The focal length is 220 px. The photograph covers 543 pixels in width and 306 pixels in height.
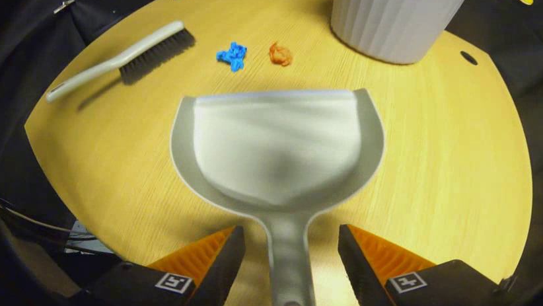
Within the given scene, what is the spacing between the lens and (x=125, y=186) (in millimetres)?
211

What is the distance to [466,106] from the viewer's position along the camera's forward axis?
0.223 m

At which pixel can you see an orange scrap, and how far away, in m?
(279, 54), 0.264 m

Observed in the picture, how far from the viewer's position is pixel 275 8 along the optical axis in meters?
0.356

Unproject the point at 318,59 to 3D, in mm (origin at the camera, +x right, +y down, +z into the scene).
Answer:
(66, -154, 274)

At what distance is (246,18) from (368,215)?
1.404 feet

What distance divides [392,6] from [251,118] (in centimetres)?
24.0

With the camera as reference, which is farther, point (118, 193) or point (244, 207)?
point (118, 193)

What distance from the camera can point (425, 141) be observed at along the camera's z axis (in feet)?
0.681

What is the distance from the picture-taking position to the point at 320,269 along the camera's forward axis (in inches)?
6.49

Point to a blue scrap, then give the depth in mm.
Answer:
(232, 55), 270 mm

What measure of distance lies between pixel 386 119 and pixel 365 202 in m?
0.117

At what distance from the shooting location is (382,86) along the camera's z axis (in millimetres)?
246

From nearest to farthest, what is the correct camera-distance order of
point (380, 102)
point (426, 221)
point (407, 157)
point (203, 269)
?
point (203, 269) → point (426, 221) → point (407, 157) → point (380, 102)

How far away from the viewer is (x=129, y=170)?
0.719 feet

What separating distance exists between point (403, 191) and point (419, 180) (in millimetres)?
26

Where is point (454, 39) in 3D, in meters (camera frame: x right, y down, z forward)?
(0.465, -0.324, 0.308)

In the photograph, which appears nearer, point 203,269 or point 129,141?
point 203,269

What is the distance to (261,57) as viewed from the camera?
0.923 feet

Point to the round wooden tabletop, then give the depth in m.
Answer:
(448, 162), 0.193 m
